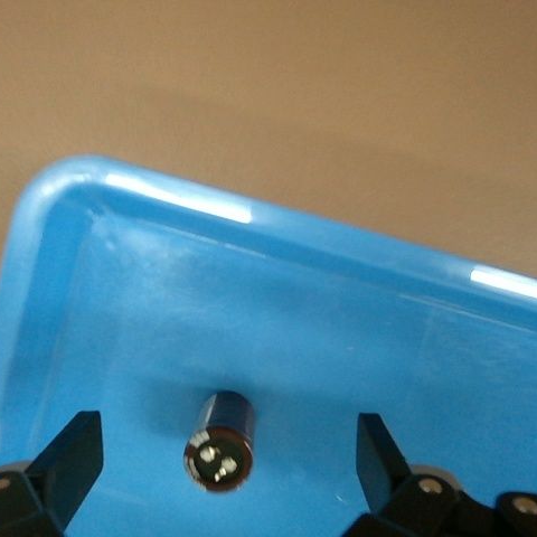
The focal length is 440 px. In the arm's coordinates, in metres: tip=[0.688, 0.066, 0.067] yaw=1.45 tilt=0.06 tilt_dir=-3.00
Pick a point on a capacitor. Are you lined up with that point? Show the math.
Capacitor: at (219, 448)
Spot straight below the gripper: (234, 411)
Gap right in the picture: about -0.005 m
Gap up in the picture: about -0.011 m
Picture right, in the arm's axes = (cos(yaw), sin(yaw)) = (cos(1.45), sin(1.45)) = (0.121, 0.993)
Picture up, in the arm's axes = (-sin(yaw), cos(yaw)) = (-0.993, 0.121)
Move = gap right * picture right + gap up * picture up = -0.005 * (0.121, 0.993) + (-0.011) * (-0.993, 0.121) = (0.010, -0.006) m
Goal = tip + move = (0.688, 0.066) + (0.010, -0.006) = (0.698, 0.060) m
Distance to move = sqrt(0.010^2 + (-0.006)^2) = 0.012 m
Lined up (within 0.02 m)? 0.012 < 0.02, so yes
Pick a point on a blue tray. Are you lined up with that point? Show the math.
Blue tray: at (154, 291)
Spot straight below the gripper: (234, 411)
Gap right in the picture: about -0.042 m
Gap up in the picture: about 0.052 m
Picture right, in the arm's axes = (cos(yaw), sin(yaw)) = (cos(1.45), sin(1.45)) = (0.121, 0.993)
Picture up, in the arm's axes = (-sin(yaw), cos(yaw)) = (-0.993, 0.121)
Move = gap right * picture right + gap up * picture up = -0.042 * (0.121, 0.993) + 0.052 * (-0.993, 0.121) = (-0.057, -0.035) m
Goal = tip + move = (0.688, 0.066) + (-0.057, -0.035) = (0.631, 0.031) m
Distance to move = sqrt((-0.057)^2 + (-0.035)^2) = 0.067 m
Lined up (within 0.02 m)? 0.067 >= 0.02, so no
